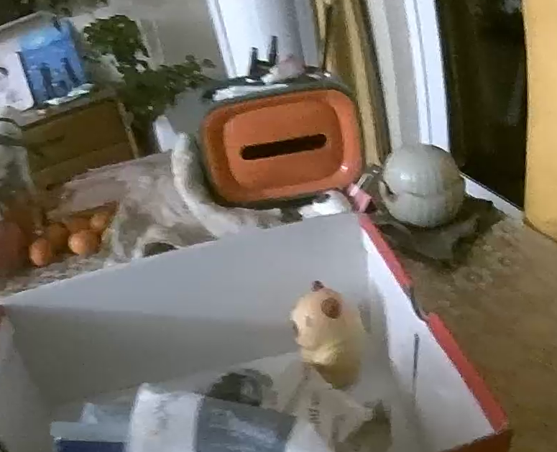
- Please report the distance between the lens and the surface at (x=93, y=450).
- Approximately 9.9 inches
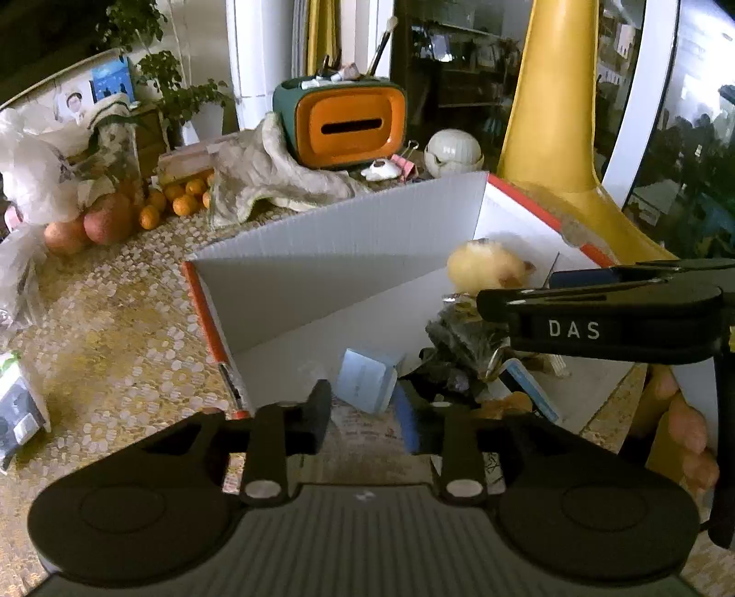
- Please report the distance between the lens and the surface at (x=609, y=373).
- Approximately 10.4 inches
